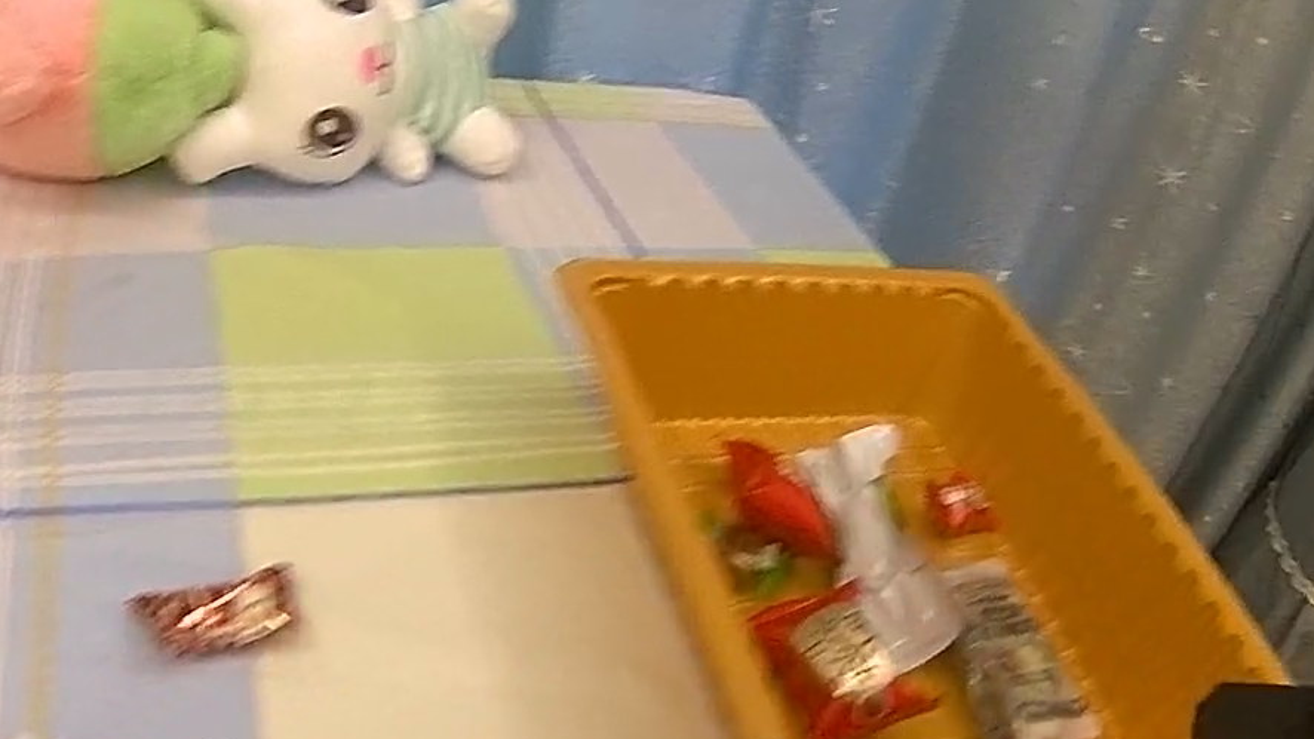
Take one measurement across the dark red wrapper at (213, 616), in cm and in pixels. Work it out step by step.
Physical span ≈ 5.2 cm
Opposite edges: (145, 632), (297, 598)
Span in the image = √((297 - 145)² + (632 - 598)²) = 156 px
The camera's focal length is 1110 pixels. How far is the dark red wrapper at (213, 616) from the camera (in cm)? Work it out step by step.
Distance from the camera = focal length × physical span / span in the image = 1110 × 5.2 / 156 = 37.0 cm
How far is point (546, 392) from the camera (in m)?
0.48
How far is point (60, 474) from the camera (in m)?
0.40
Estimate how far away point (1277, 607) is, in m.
1.12
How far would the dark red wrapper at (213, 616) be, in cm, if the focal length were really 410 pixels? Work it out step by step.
Distance from the camera = focal length × physical span / span in the image = 410 × 5.2 / 156 = 13.7 cm
